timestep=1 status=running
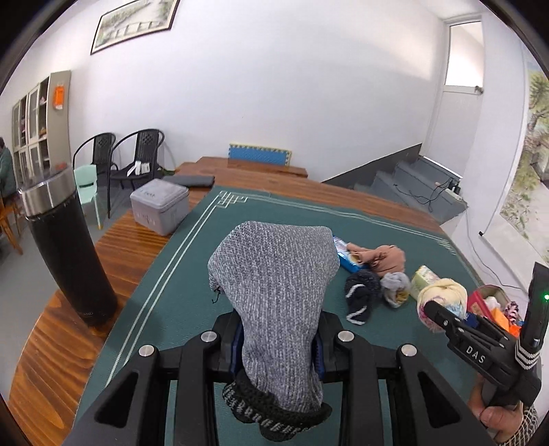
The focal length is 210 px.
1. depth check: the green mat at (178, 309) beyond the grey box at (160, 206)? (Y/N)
N
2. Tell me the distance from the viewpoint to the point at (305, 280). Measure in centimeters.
8.8
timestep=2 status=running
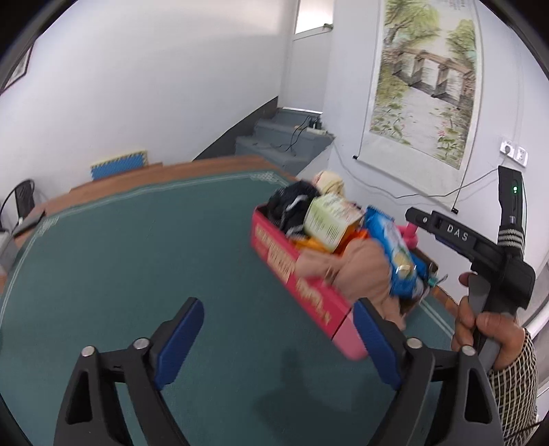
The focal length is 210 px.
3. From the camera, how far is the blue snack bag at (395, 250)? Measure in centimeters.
18.6
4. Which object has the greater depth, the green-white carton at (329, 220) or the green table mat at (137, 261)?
green table mat
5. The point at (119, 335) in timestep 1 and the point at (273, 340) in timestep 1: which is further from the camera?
point at (119, 335) in timestep 1
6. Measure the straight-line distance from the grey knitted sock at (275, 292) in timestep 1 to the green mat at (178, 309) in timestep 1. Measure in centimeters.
20.6
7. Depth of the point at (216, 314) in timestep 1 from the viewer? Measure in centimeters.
24.2
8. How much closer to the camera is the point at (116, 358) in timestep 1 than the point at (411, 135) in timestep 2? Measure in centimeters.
76.6
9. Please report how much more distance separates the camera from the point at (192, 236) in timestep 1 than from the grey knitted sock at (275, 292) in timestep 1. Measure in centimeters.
27.1
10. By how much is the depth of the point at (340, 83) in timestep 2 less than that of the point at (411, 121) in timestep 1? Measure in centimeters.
38.4
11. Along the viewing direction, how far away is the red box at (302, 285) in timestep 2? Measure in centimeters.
23.4
